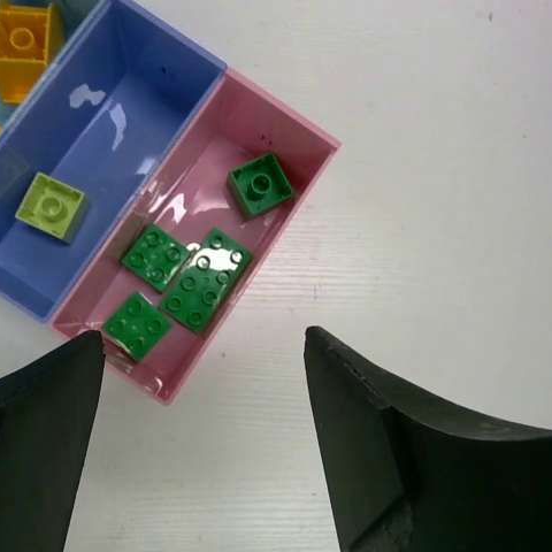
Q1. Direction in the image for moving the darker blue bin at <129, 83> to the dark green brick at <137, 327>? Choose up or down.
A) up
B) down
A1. B

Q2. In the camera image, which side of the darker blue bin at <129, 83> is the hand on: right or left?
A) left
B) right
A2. B

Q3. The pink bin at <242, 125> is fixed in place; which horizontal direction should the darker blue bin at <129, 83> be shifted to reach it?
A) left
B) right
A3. B

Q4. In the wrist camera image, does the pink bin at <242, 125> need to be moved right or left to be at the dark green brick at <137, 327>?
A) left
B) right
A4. A

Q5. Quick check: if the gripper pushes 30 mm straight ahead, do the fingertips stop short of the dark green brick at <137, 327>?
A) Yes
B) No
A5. A

